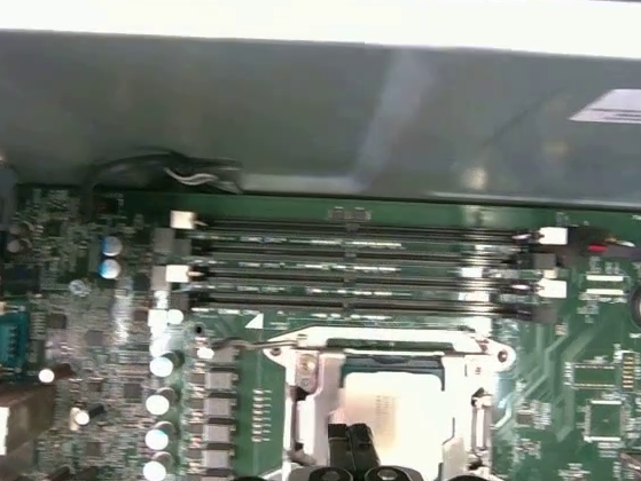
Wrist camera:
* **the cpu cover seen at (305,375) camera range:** 0.18 meters.
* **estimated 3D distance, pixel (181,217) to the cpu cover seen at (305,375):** 0.08 meters.
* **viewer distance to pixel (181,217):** 0.17 meters.
